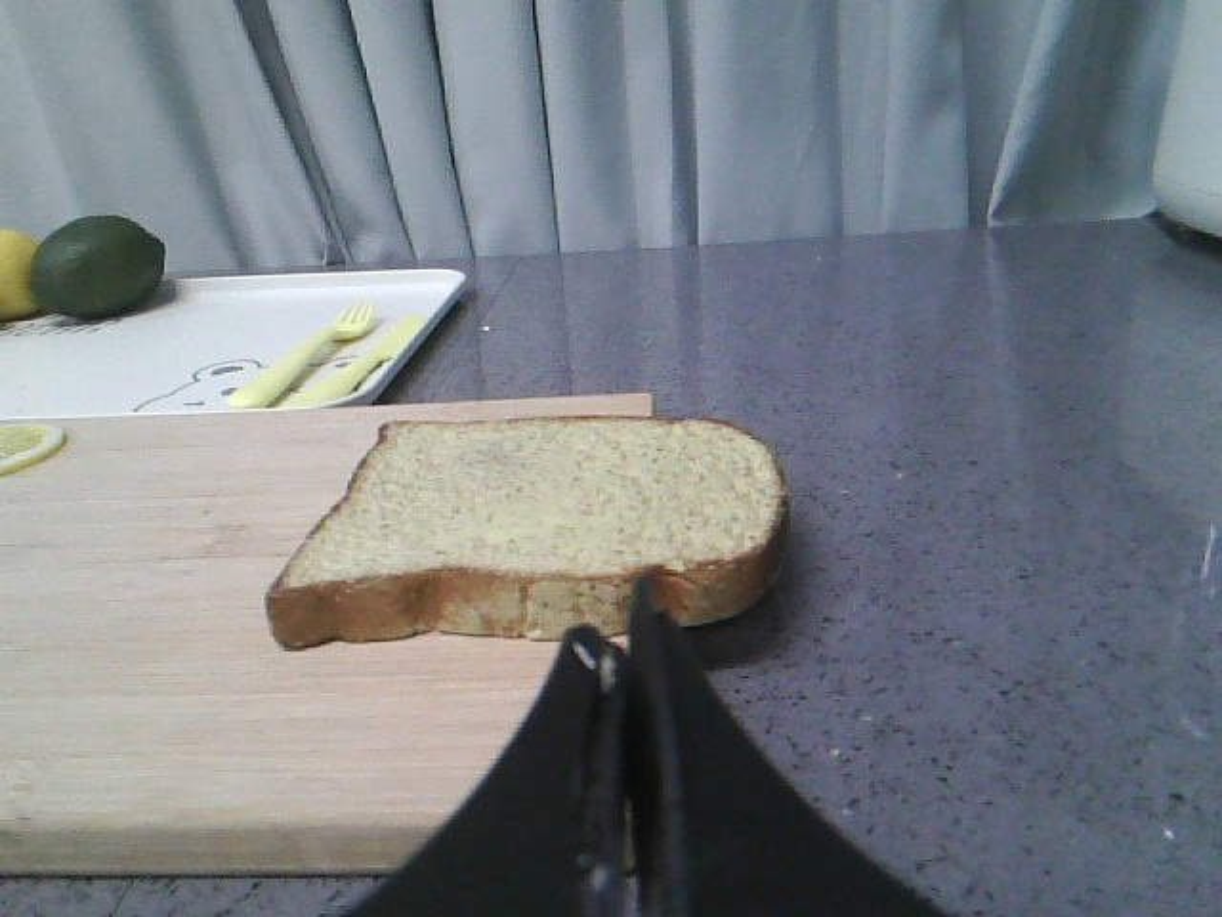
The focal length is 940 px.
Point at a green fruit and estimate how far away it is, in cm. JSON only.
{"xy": [100, 266], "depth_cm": 62.3}
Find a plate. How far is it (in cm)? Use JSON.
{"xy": [167, 358], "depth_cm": 55.7}
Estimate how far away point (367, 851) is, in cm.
20.2
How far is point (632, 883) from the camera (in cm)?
10.6
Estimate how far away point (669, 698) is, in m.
0.092
